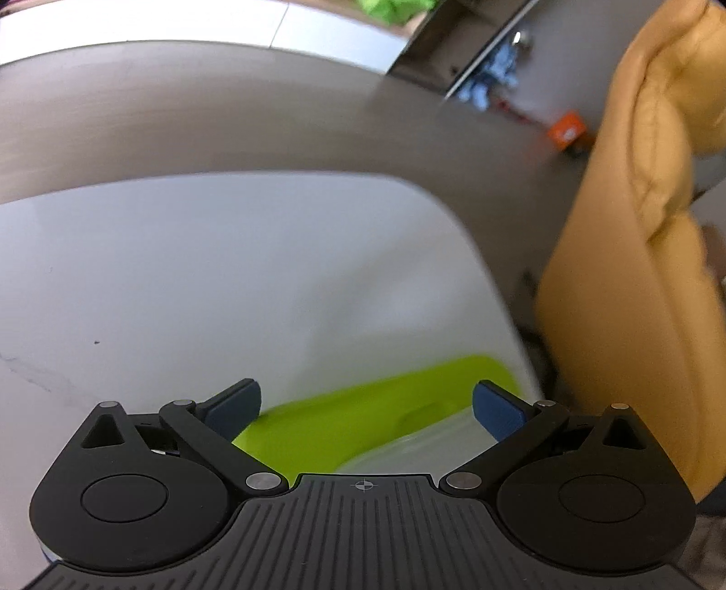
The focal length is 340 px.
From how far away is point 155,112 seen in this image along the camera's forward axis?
0.865m

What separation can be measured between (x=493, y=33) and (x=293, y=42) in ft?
3.728

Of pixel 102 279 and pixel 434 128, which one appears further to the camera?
pixel 434 128

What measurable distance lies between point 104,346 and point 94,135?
964 mm

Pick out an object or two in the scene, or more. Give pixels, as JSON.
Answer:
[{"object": "tray", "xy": [345, 418]}]

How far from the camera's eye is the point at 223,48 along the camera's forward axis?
3.761ft

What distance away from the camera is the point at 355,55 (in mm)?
1471

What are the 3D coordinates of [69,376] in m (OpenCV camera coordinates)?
(-0.240, 0.065, 0.195)

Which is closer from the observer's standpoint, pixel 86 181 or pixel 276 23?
pixel 86 181

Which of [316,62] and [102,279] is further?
[316,62]

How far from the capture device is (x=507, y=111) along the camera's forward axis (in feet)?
7.624

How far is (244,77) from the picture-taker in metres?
1.123

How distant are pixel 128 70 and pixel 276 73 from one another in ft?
2.107

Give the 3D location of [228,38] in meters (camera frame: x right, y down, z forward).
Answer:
(-0.605, -1.182, 1.147)

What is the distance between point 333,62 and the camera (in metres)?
1.466

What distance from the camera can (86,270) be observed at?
234mm

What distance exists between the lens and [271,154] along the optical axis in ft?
3.354

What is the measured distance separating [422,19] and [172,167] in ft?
4.726
